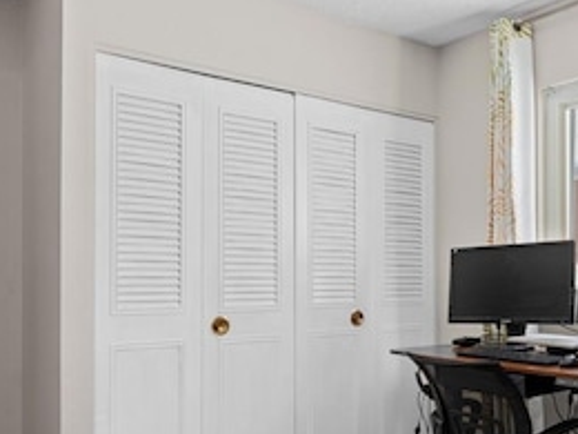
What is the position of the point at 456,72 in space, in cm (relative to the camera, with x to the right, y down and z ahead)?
(91, -76, 360)

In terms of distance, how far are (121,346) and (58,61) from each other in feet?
3.56

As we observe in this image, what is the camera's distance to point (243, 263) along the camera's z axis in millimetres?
2946

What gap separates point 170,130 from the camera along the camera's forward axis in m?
2.81

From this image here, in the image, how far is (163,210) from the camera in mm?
2755

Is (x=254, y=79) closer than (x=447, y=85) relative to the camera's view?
Yes

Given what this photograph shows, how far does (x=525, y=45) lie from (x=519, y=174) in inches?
24.0

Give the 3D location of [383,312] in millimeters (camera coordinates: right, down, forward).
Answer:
(491, 496, 3366)

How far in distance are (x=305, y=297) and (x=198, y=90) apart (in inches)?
40.4

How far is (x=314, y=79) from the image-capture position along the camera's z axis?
127 inches

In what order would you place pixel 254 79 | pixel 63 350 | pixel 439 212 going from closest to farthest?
pixel 63 350 → pixel 254 79 → pixel 439 212

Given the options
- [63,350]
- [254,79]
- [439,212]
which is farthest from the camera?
[439,212]

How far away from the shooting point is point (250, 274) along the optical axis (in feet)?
9.70

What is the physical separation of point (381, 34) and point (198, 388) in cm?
199

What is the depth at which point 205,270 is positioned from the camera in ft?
9.32

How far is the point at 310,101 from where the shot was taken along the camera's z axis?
3214 mm

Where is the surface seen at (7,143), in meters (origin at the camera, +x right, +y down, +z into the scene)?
(-1.24, -0.31, 3.13)

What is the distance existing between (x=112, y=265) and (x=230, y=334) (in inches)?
23.2

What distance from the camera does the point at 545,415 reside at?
9.56ft

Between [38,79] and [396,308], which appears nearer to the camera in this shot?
[38,79]

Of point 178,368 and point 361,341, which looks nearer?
point 178,368

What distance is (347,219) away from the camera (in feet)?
10.8

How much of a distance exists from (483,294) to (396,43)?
1445 millimetres
